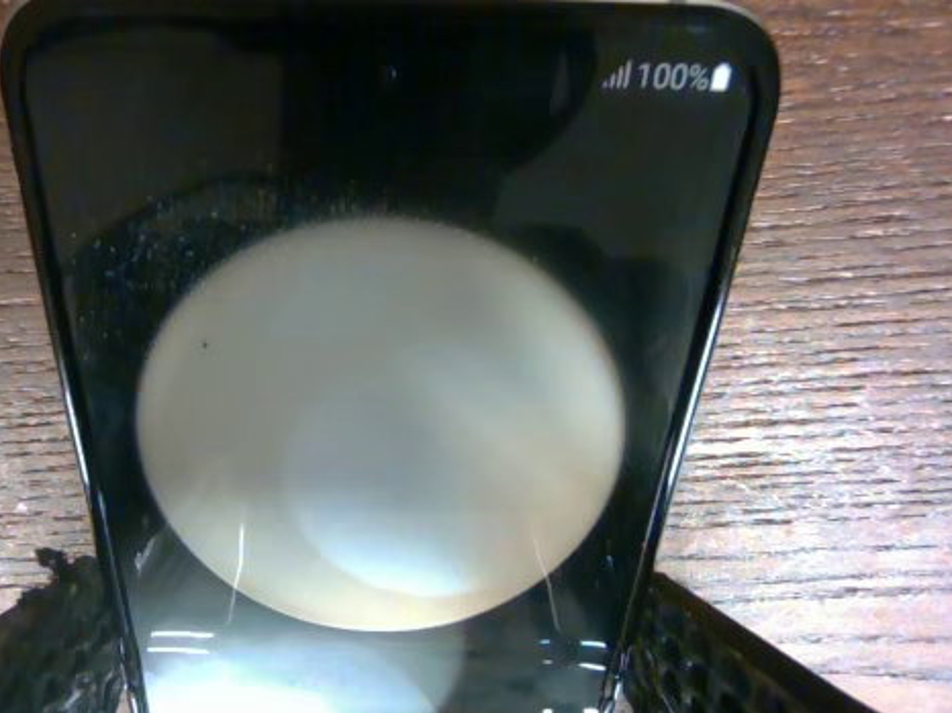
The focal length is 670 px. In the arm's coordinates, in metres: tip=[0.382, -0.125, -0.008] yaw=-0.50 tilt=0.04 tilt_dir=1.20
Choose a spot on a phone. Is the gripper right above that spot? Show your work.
Phone: pixel (389, 205)
Spot straight below the gripper: (380, 603)
Offset right in the image ≈ 0.001 m
Offset up in the image ≈ 0.057 m
Image right, in the arm's axes = (cos(yaw), sin(yaw)) = (cos(-0.50), sin(-0.50)) = (0.878, -0.479)
Image up, in the arm's axes = (-sin(yaw), cos(yaw)) = (0.479, 0.878)
Move = offset right * image right + offset up * image up = 0.001 * (0.878, -0.479) + 0.057 * (0.479, 0.878) = (0.028, 0.050) m
Target = tip + move = (0.382, -0.125) + (0.028, 0.050) = (0.410, -0.075) m
Distance to move = sqrt(0.028^2 + 0.050^2) = 0.057 m
Lined up (within 0.02 m)? 0.057 >= 0.02, so no
